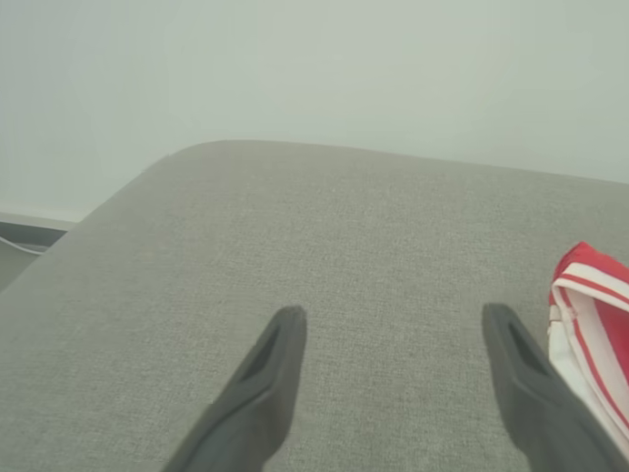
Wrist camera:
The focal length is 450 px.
Looking through the camera, point (40, 308) is about 31 centimeters away.
By my estimate, point (244, 344) is 26 centimeters from the camera.
Depth comparison of point (219, 323) and point (350, 82): the farther is point (350, 82).
Point (350, 82) and point (441, 74) are 13 centimeters apart.
From the lens, point (585, 328) is about 20 centimeters away.
The depth of point (42, 313) is 30 centimeters.
The range from the camera to point (441, 74) is 62 centimeters.
